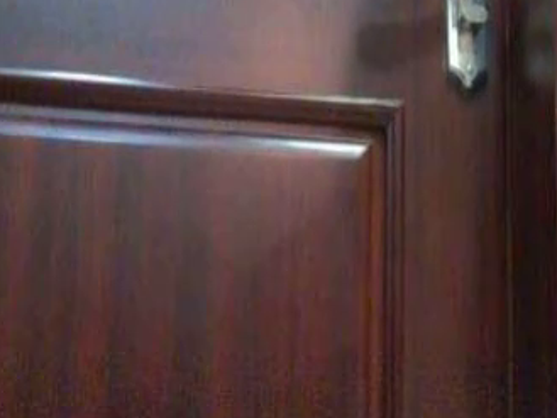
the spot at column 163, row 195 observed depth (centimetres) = 54.8
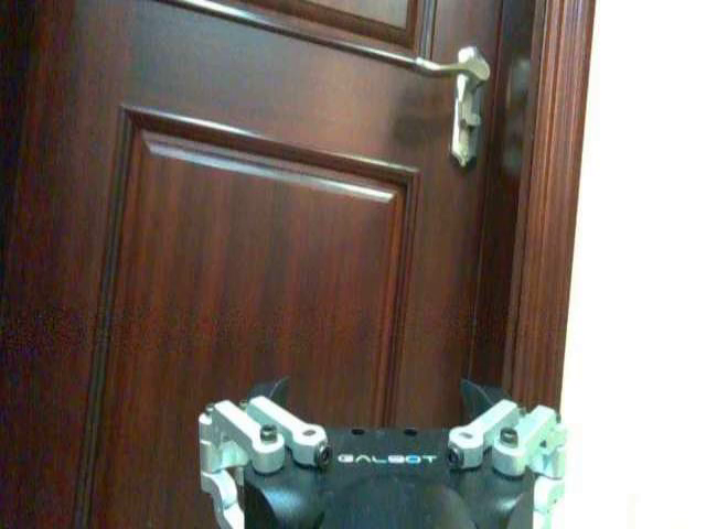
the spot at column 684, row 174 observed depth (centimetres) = 53.4
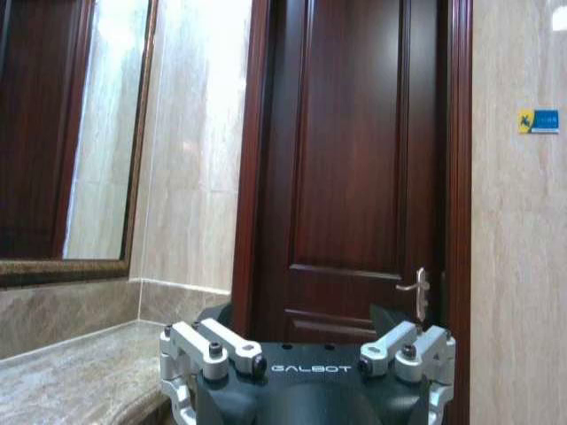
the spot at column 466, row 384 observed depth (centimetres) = 91.1
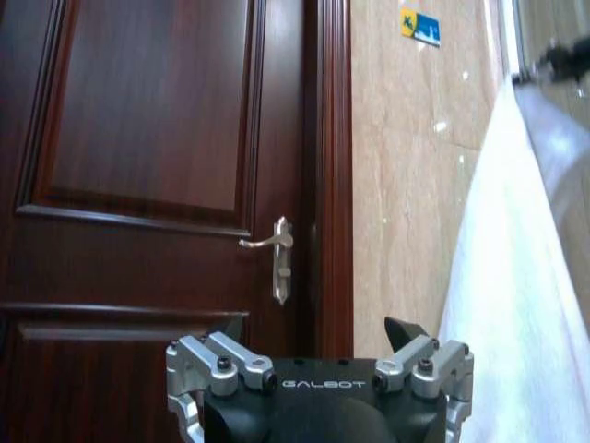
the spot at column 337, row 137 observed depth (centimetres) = 65.3
